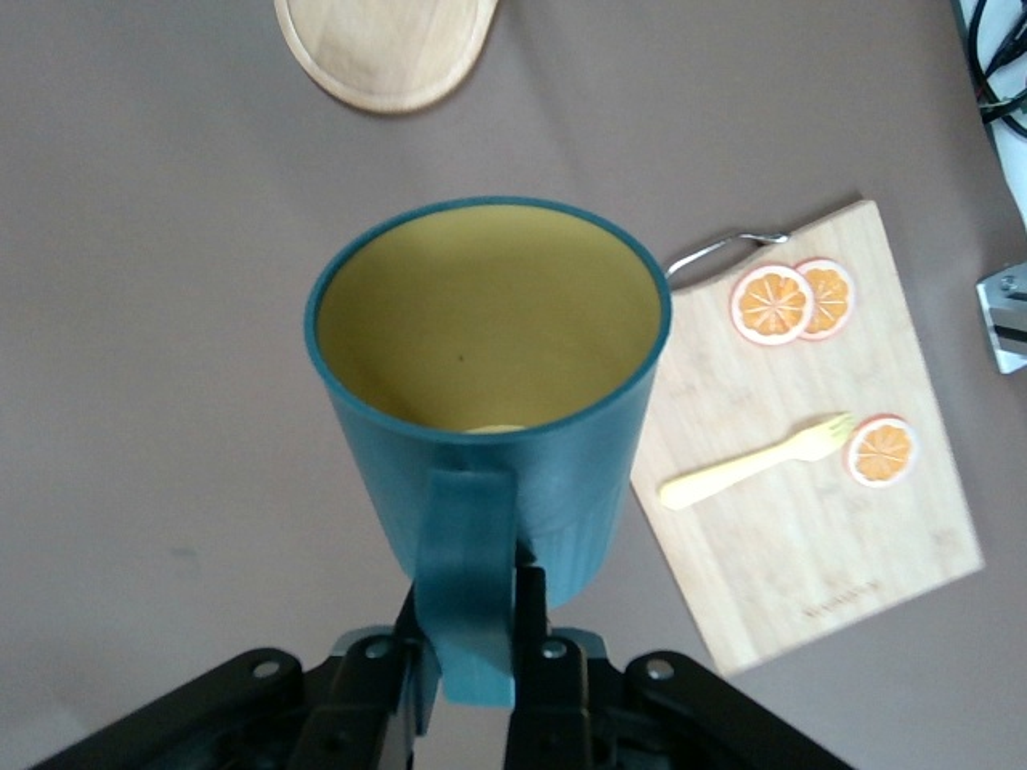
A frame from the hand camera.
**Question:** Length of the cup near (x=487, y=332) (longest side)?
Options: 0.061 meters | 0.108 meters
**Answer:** 0.108 meters

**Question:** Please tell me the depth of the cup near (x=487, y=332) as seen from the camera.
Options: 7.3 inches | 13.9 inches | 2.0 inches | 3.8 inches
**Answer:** 7.3 inches

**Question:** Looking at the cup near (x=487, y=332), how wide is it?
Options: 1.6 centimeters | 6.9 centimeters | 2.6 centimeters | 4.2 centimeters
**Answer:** 6.9 centimeters

